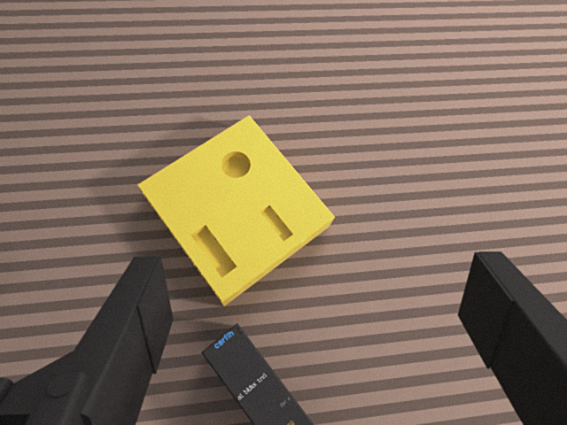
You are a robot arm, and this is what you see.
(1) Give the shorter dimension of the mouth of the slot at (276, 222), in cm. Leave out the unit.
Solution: 0.7
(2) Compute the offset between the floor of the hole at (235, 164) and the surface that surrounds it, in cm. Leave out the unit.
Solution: 0.7
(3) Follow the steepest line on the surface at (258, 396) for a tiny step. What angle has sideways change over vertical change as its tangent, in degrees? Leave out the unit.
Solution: 90
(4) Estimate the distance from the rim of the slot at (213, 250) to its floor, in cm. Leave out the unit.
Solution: 0.5
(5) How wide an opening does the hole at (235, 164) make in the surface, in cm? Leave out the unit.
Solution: 1.6
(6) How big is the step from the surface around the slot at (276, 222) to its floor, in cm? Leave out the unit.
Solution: 0.4
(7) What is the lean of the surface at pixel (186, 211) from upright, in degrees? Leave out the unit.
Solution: 90
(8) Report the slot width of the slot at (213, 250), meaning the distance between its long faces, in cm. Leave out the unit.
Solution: 0.9
